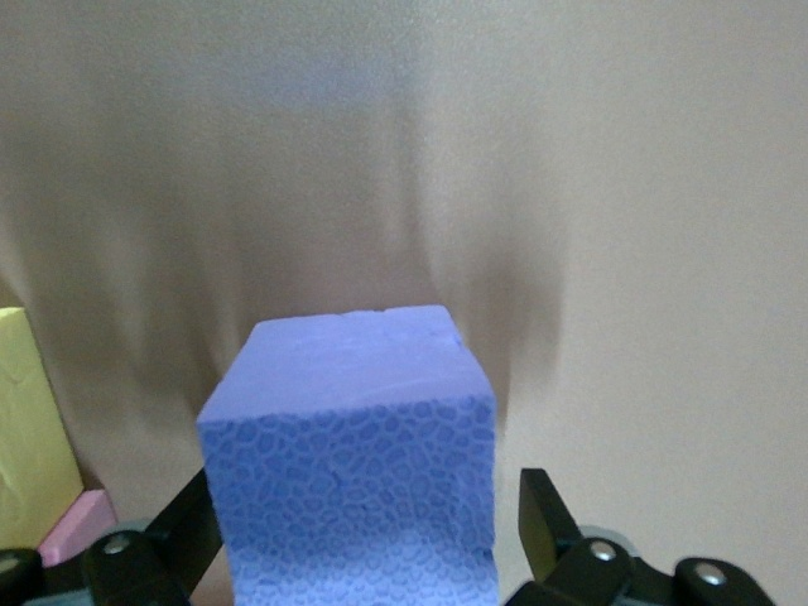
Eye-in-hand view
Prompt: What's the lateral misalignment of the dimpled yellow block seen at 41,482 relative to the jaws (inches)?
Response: 3.8 inches to the left.

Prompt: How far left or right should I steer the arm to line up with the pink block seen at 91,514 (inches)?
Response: 3.6 inches to the left.

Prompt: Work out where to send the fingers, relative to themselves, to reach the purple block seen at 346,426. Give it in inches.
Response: 0.1 inches to the left / 1.8 inches up / 2.5 inches back.

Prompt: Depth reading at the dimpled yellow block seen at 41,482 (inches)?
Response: 5.6 inches.

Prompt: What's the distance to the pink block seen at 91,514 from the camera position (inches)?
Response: 6.1 inches.

